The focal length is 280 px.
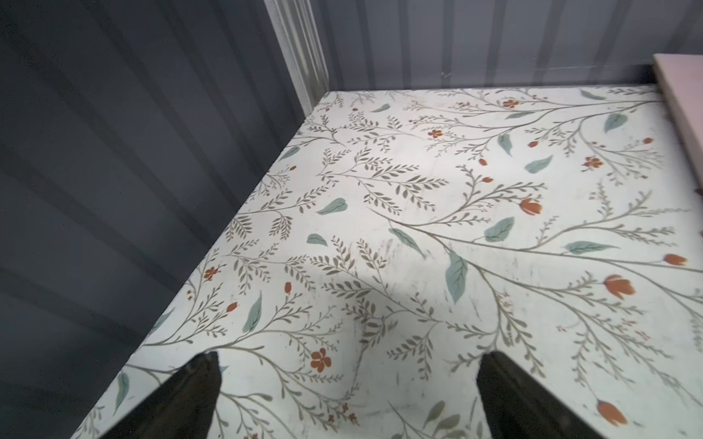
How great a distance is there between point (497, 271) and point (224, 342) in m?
0.216

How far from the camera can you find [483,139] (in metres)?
0.294

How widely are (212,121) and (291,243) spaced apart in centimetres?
17.1

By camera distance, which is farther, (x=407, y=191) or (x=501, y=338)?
(x=407, y=191)

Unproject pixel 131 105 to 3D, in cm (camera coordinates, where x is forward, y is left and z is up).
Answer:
(23.8, 19.7, 9.6)

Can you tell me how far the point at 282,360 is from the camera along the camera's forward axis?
0.202 m

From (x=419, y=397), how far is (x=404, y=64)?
38.9 centimetres

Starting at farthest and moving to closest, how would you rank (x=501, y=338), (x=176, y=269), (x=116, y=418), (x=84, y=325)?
1. (x=176, y=269)
2. (x=84, y=325)
3. (x=116, y=418)
4. (x=501, y=338)

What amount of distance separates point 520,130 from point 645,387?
219mm

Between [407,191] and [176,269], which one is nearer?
[407,191]

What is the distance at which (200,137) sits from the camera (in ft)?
0.994

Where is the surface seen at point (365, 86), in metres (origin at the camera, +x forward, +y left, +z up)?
(0.447, -0.023, 0.206)

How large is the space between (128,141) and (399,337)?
27.8cm

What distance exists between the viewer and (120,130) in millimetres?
233

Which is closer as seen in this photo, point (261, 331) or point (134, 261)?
point (261, 331)

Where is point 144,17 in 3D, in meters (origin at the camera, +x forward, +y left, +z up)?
(0.234, 0.185, 0.169)

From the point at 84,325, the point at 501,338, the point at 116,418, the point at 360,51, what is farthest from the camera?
the point at 360,51

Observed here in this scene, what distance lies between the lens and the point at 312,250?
0.255 meters

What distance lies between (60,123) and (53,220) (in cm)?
6.9

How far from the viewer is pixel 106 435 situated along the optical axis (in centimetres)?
6.2

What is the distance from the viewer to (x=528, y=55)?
34.0 cm

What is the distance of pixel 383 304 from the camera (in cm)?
21.1

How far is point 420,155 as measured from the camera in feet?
0.987
